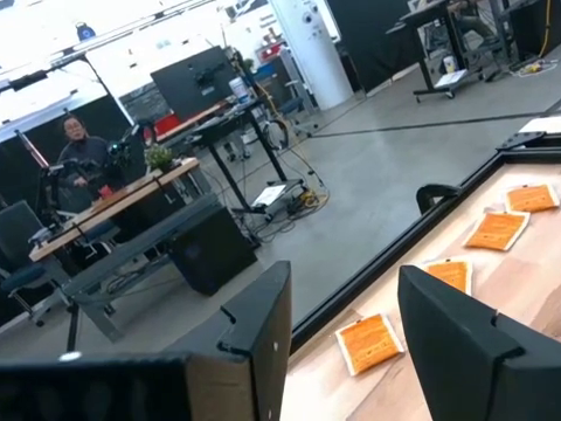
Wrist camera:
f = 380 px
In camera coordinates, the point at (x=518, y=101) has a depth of 9.9 ft.
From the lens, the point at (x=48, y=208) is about 11.2 ft away.
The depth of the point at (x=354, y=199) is 9.6 ft.
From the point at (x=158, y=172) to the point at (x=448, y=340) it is 10.3 ft.
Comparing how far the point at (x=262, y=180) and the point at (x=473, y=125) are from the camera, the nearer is the point at (x=473, y=125).
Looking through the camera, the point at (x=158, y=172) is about 10.0 ft away.
